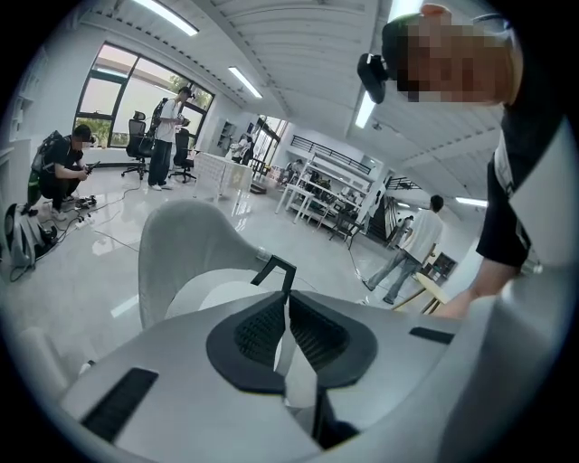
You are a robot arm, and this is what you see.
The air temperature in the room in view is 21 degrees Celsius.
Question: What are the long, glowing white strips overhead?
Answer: They are ceiling lights.

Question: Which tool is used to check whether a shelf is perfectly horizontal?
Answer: A spirit level

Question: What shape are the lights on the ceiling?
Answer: Long, thin and straight

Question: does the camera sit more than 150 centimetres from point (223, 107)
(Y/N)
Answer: Y.

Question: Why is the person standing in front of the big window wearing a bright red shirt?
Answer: The shirt of the person standing by the window isn't red; it looks white or light grey.

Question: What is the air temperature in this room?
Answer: The air temperature in the room is 21 degrees Celsius.

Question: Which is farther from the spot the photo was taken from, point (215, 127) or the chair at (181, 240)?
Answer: Point (215, 127).

